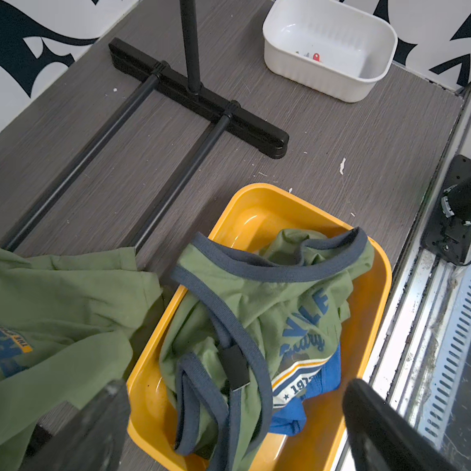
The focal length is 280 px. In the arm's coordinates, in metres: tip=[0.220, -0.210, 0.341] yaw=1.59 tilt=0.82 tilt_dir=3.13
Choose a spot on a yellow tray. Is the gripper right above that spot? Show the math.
Yellow tray: at (294, 462)
Spot straight below the gripper: (226, 364)
Error right in the image ≈ 0.086 m
Error up in the image ≈ -0.114 m
Image right, in the arm's axes = (cos(yaw), sin(yaw)) = (cos(1.59), sin(1.59)) = (-0.019, 1.000)
Image up, in the arm's axes = (-sin(yaw), cos(yaw)) = (-1.000, -0.019)
Move = error right × image right + error up × image up = 0.086 × (-0.019, 1.000) + (-0.114) × (-1.000, -0.019) = (0.112, 0.088) m
New position = tip + move = (0.220, -0.210) + (0.112, 0.088) = (0.332, -0.122) m
Distance to move = √(0.112² + 0.088²) = 0.142 m
Lined up (within 0.02 m)? 0.142 ≥ 0.02, so no
